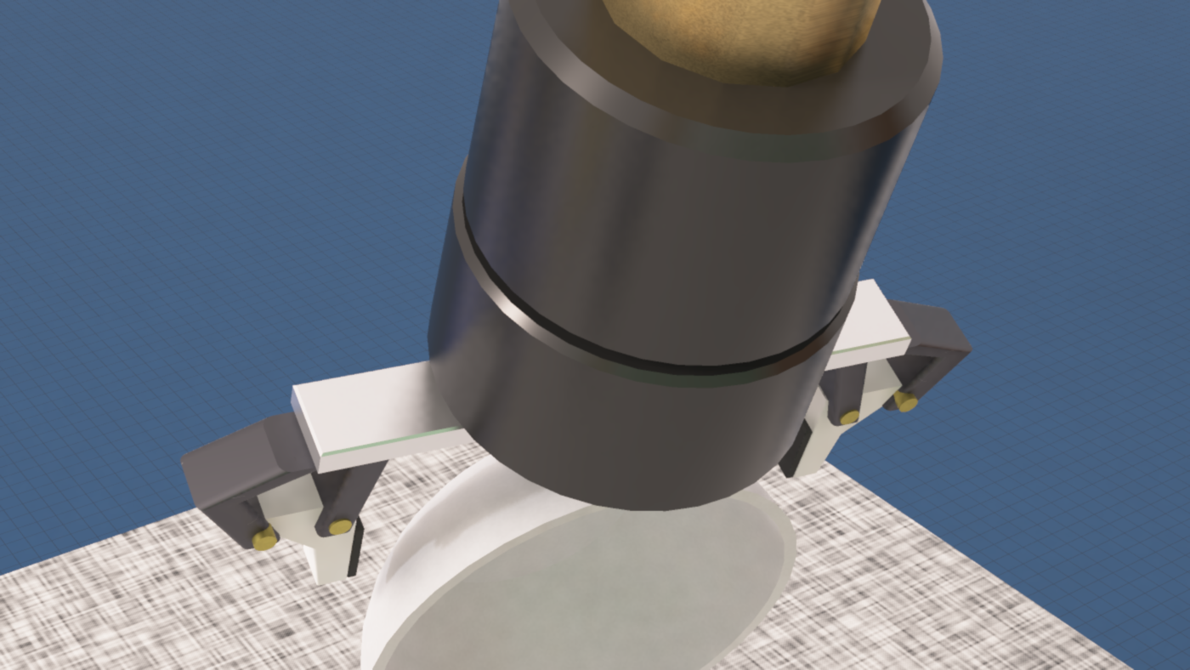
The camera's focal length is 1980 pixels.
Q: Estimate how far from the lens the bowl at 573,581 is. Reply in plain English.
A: Seen from the camera, the bowl at 573,581 lies at a depth of 0.48 m.
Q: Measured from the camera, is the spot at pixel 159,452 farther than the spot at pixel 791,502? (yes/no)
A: Yes.
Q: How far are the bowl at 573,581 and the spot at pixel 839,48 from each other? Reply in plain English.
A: As the crow flies, the bowl at 573,581 to the spot at pixel 839,48 is 0.20 m.
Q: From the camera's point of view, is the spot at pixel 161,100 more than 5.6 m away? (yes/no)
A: No.
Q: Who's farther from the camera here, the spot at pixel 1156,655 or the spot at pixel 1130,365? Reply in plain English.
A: Looking at the spot at pixel 1156,655 and the spot at pixel 1130,365, the one further back is the spot at pixel 1130,365.
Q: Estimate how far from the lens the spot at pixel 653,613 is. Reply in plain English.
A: The spot at pixel 653,613 sits 0.48 m from the camera.
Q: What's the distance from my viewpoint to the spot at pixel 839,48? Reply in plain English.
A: The estimated depth of the spot at pixel 839,48 from the camera is 0.31 m.
